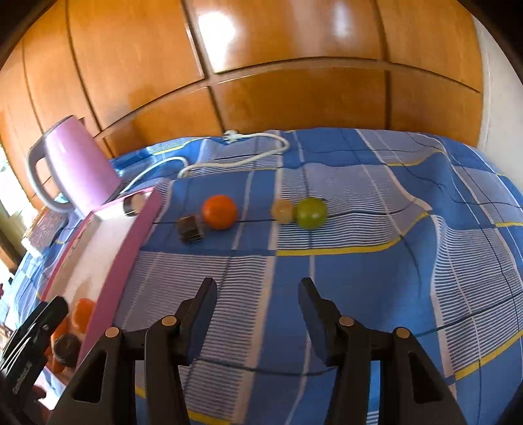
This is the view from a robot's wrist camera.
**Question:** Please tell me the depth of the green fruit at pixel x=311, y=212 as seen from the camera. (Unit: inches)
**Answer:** Its depth is about 7.4 inches.

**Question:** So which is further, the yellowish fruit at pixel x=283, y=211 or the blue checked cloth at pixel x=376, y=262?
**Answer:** The yellowish fruit is further away.

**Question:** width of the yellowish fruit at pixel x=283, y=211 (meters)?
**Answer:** 0.024 meters wide.

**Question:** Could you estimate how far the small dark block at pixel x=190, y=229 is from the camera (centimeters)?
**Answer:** Depth: 20.8 centimeters.

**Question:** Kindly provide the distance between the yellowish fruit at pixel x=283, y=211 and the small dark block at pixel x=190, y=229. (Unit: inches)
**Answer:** I'd say 4.0 inches.

